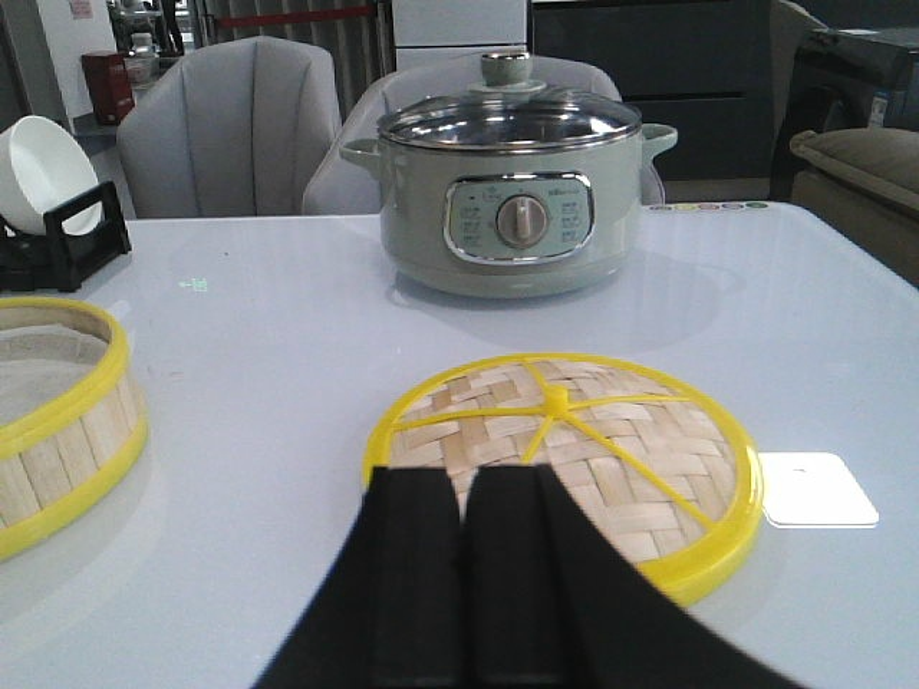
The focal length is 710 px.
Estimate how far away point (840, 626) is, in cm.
30.9
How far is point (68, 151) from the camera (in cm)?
73.2
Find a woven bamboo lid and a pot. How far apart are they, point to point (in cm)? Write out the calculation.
Woven bamboo lid: at (655, 462), depth: about 36.3 cm
Pot: at (509, 178), depth: about 54.8 cm
Gap in the image plane: about 19.4 cm
Depth gap = 54.8 - 36.3 = 18.5 cm
Total distance = sqrt(gap in the image plane^2 + depth gap^2) = sqrt(19.4^2 + 18.5^2) = 26.8 cm
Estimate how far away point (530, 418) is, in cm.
39.1
